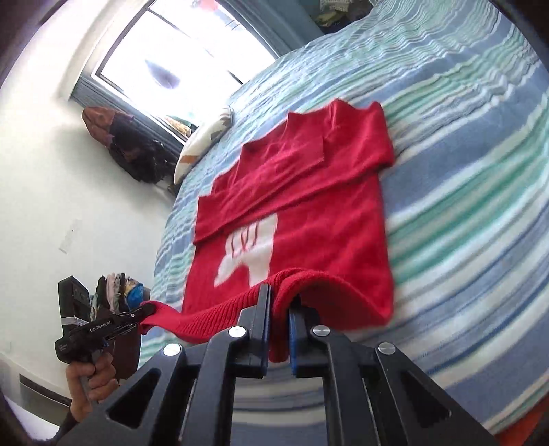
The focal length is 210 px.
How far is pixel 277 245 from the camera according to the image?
235 mm

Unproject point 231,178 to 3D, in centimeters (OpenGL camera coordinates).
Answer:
(-10.0, 12.7, -44.8)

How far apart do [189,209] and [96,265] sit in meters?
1.483

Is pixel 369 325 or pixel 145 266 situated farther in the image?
pixel 145 266

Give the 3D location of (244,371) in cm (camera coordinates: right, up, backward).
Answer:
(-1.1, -4.6, -6.1)

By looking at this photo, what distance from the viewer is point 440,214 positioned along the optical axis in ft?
0.434

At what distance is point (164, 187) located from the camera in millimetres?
2340

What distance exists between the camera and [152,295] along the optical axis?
0.478m

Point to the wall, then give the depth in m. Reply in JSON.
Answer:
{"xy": [123, 211], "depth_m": 1.724}

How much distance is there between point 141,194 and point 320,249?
244.9cm

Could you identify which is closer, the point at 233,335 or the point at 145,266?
the point at 233,335

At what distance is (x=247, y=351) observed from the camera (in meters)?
0.068

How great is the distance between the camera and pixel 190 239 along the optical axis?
459 mm

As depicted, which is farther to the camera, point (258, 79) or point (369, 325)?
point (258, 79)

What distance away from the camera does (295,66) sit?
75.6 cm

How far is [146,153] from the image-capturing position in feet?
6.006

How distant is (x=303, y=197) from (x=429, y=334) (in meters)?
0.192

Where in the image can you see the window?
(178,58)

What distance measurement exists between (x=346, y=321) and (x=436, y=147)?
19.4cm
